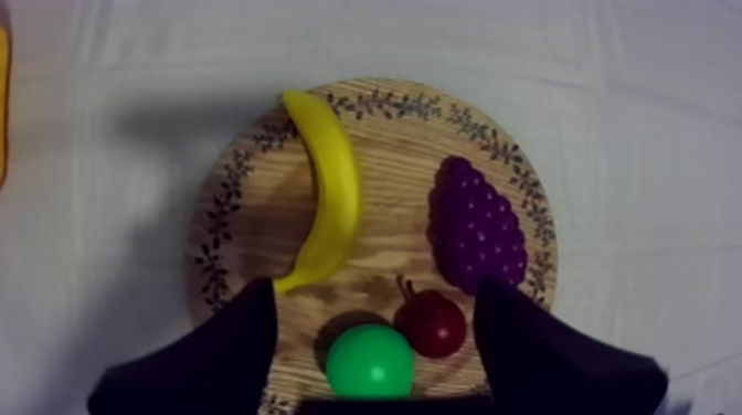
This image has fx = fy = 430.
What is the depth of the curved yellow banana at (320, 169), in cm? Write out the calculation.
True span: about 14.0 cm
Opposite edges: (315, 281), (324, 101)
Span in pixels = sqrt((324 - 315)^2 + (281 - 101)^2) = 180 px
Depth = focal length * true span / span in pixels = 430 * 14.0 / 180 = 33.4 cm
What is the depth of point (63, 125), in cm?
31.6
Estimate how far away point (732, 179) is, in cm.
45.1
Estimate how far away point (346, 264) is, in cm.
36.0
